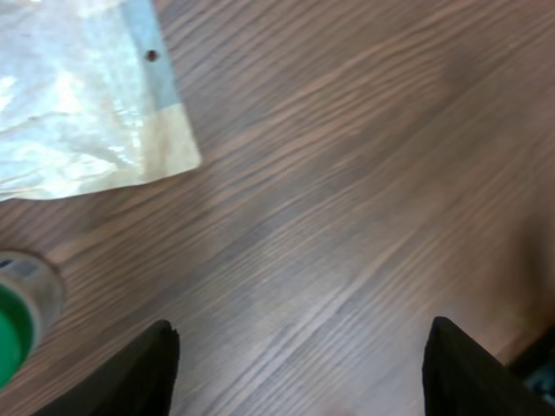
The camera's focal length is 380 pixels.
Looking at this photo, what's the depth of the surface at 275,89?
298 mm
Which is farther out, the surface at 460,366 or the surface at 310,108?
The surface at 310,108
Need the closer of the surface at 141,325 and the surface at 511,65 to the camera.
The surface at 141,325
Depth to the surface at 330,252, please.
332 mm
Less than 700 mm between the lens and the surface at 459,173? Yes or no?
Yes
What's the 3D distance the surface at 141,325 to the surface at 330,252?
167 mm
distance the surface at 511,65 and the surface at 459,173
115 mm
